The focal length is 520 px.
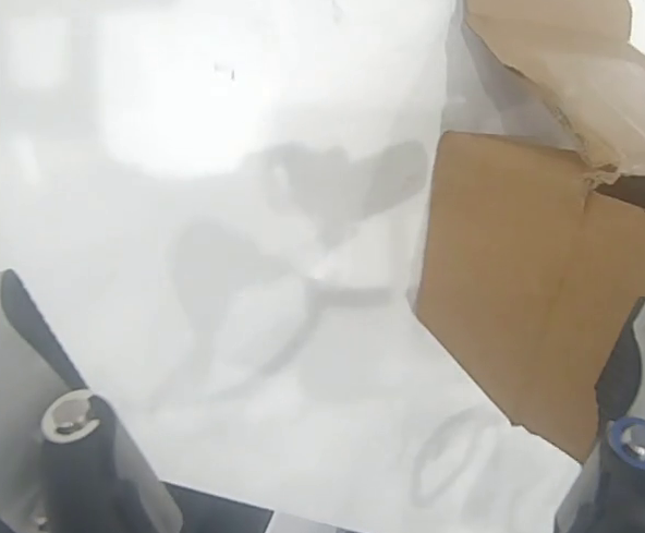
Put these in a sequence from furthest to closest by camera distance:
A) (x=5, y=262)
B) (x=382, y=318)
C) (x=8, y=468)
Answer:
(x=382, y=318)
(x=5, y=262)
(x=8, y=468)

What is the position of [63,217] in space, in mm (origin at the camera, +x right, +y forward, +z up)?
(-86, 180, 16)

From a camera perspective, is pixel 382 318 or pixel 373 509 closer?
pixel 382 318

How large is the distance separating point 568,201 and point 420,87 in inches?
2.91

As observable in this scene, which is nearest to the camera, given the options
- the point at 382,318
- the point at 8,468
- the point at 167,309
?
the point at 8,468

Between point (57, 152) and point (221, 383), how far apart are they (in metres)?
0.11

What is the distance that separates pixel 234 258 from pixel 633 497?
0.16 m

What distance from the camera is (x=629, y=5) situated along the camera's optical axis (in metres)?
0.20

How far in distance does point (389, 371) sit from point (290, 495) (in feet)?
0.27

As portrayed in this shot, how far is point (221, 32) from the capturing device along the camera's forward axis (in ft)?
0.56

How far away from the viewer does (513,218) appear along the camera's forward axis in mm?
172

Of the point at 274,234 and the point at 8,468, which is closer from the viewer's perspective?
the point at 8,468

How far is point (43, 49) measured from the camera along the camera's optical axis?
161mm

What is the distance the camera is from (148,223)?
188 mm

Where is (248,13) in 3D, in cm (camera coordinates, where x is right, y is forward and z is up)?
(-2.4, 17.2, 8.2)

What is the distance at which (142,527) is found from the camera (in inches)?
2.91

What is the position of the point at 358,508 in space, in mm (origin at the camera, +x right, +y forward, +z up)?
(19, 273, -129)

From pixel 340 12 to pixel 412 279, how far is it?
0.357ft

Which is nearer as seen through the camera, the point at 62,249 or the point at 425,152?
the point at 62,249

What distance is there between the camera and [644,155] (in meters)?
0.14

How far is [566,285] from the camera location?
0.16 meters

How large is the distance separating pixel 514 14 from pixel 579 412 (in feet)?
0.47

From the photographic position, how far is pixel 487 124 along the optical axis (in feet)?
0.68
